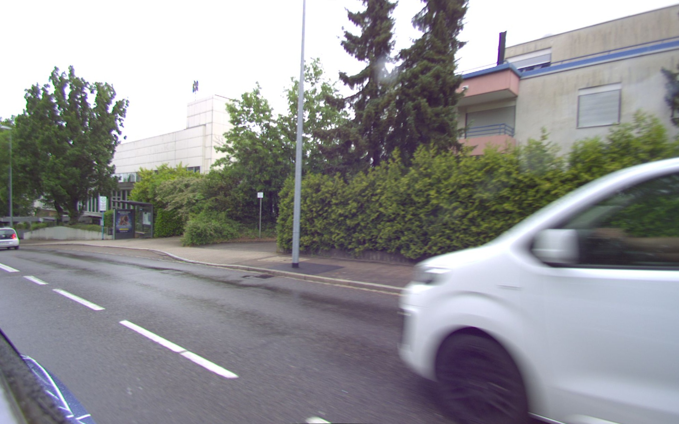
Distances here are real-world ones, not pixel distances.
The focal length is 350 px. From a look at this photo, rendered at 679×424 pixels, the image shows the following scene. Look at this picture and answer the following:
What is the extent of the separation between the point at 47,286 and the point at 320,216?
25.6 feet

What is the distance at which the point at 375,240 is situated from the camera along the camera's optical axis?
36.8ft

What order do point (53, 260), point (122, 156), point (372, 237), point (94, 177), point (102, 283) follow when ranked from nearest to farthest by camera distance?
1. point (102, 283)
2. point (372, 237)
3. point (53, 260)
4. point (94, 177)
5. point (122, 156)

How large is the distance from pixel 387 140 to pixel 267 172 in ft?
30.7

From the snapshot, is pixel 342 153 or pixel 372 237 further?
pixel 342 153

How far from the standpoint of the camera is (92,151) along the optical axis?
32.1 metres

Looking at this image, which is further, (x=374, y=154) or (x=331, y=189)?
(x=374, y=154)

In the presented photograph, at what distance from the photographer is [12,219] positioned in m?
41.4

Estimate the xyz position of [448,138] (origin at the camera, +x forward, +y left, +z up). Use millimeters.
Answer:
(12849, -4159, 2556)

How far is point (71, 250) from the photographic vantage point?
21.3 meters

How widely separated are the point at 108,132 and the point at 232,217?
72.5 feet

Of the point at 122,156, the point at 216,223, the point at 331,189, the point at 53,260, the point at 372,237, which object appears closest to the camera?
the point at 372,237

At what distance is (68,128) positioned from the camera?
1286 inches

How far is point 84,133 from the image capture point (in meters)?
35.2

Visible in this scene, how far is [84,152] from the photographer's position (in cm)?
3157

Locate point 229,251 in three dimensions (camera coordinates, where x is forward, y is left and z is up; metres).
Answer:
(15.84, 4.70, -1.79)

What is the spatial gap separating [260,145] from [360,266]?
42.4 feet

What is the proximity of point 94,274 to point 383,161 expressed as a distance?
30.9ft

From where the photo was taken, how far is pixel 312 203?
12.8 metres

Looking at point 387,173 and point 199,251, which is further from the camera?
point 199,251

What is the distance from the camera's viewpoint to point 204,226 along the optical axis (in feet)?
62.7

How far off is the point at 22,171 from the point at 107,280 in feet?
98.8

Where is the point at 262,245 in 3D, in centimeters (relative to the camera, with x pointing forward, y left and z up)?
(1844, 374, -178)
